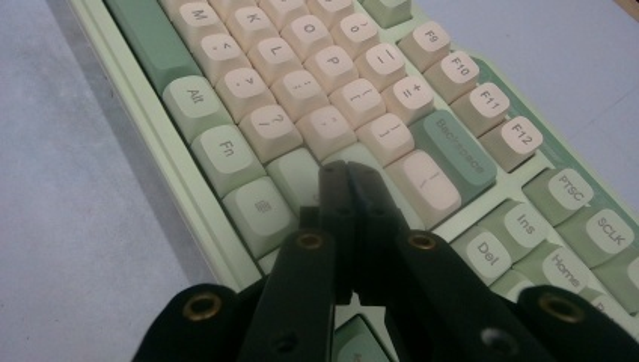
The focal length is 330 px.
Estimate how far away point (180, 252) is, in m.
0.119
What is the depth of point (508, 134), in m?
0.129
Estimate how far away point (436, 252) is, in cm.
6.8
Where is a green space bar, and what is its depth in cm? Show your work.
Location: (154, 41)
Edges: (133, 49), (172, 26)
Size in pixels = sqrt((172 - 133)**2 + (49 - 26)**2) = 45 px
Physical size ~ 1.7 cm
Depth = focal length * physical size / size in pixels = 330 * 1.7 / 45 = 12.5 cm
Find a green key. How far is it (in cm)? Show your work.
Location: (442, 138)
Edges: (425, 118), (484, 189)
Size in pixels = sqrt((484 - 425)**2 + (189 - 118)**2) = 92 px
Physical size ~ 3.4 cm
Depth = focal length * physical size / size in pixels = 330 * 3.4 / 92 = 12.2 cm
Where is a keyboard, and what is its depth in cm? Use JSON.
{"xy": [272, 88], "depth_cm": 12.7}
